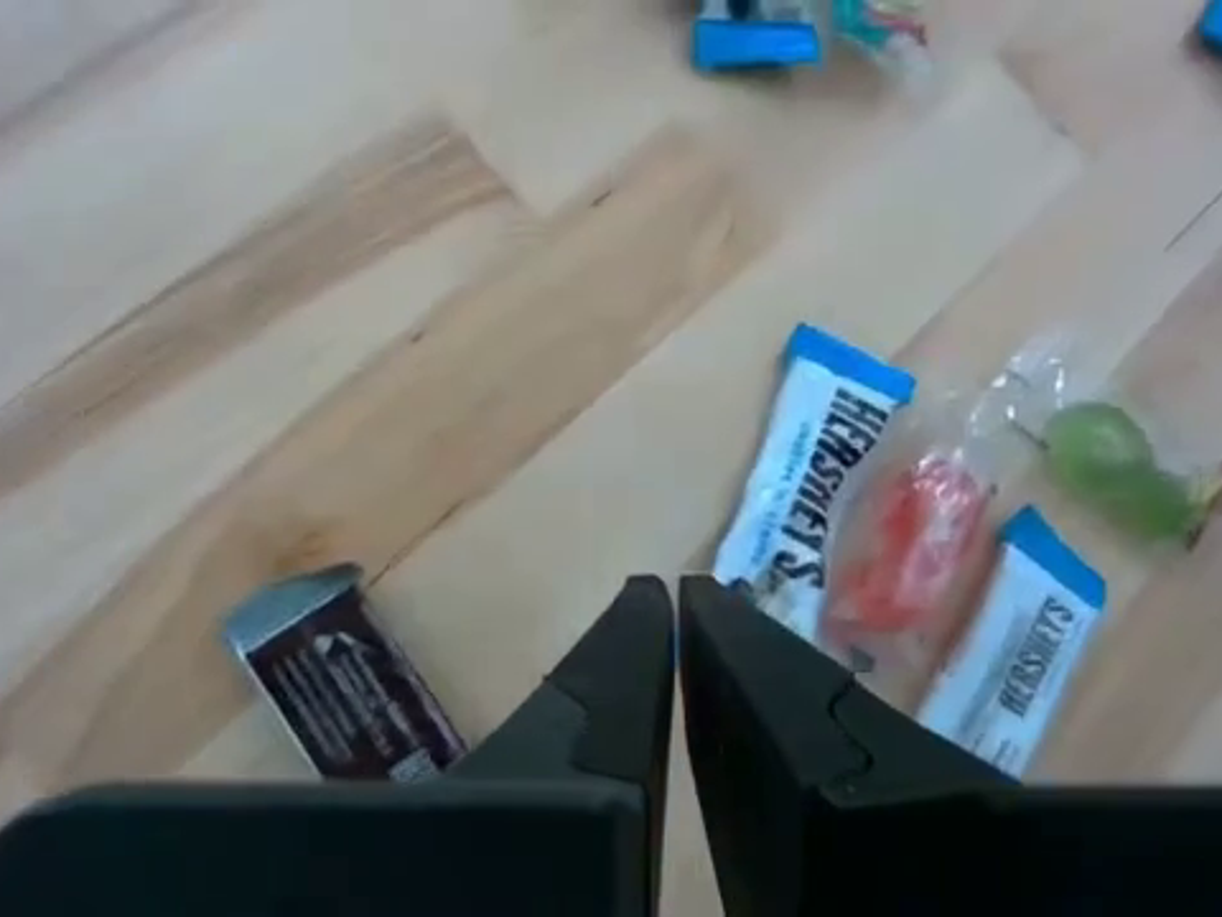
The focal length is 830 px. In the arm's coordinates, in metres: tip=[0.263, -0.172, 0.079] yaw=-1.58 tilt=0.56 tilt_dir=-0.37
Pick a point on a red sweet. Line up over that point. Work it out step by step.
Red sweet: pixel (915, 541)
Where the gripper would land: (565, 609)
Error right in the picture ≈ 0.085 m
Error up in the picture ≈ 0.017 m
Picture right, in the arm's axes = (cos(yaw), sin(yaw)) = (cos(-1.58), sin(-1.58)) = (-0.009, -1.000)
Picture up, in the arm's axes = (-sin(yaw), cos(yaw)) = (1.000, -0.009)
Move = error right × picture right + error up × picture up = 0.085 × (-0.009, -1.000) + 0.017 × (1.000, -0.009) = (0.016, -0.085) m
New position = tip + move = (0.263, -0.172) + (0.016, -0.085) = (0.279, -0.257) m
Length of the move = √(0.016² + (-0.085)²) = 0.086 m
Lined up to begin with (within 0.02 m)? 0.086 ≥ 0.02, so no
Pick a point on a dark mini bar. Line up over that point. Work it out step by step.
Dark mini bar: pixel (339, 678)
Where the gripper would land: (565, 609)
Error right in the picture ≈ -0.050 m
Error up in the picture ≈ -0.014 m
Picture right, in the arm's axes = (cos(yaw), sin(yaw)) = (cos(-1.58), sin(-1.58)) = (-0.009, -1.000)
Picture up, in the arm's axes = (-sin(yaw), cos(yaw)) = (1.000, -0.009)
Move = error right × picture right + error up × picture up = -0.050 × (-0.009, -1.000) + (-0.014) × (1.000, -0.009) = (-0.014, 0.050) m
New position = tip + move = (0.263, -0.172) + (-0.014, 0.050) = (0.249, -0.122) m
Length of the move = √((-0.014)² + 0.050²) = 0.052 m
Lined up to begin with (within 0.02 m)? 0.052 ≥ 0.02, so no
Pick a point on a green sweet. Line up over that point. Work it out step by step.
Green sweet: pixel (1116, 459)
Where the gripper would land: (565, 609)
Error right in the picture ≈ 0.150 m
Error up in the picture ≈ 0.039 m
Picture right, in the arm's axes = (cos(yaw), sin(yaw)) = (cos(-1.58), sin(-1.58)) = (-0.009, -1.000)
Picture up, in the arm's axes = (-sin(yaw), cos(yaw)) = (1.000, -0.009)
Move = error right × picture right + error up × picture up = 0.150 × (-0.009, -1.000) + 0.039 × (1.000, -0.009) = (0.038, -0.150) m
New position = tip + move = (0.263, -0.172) + (0.038, -0.150) = (0.301, -0.322) m
Length of the move = √(0.038² + (-0.150)²) = 0.155 m
Lined up to begin with (within 0.02 m)? 0.155 ≥ 0.02, so no
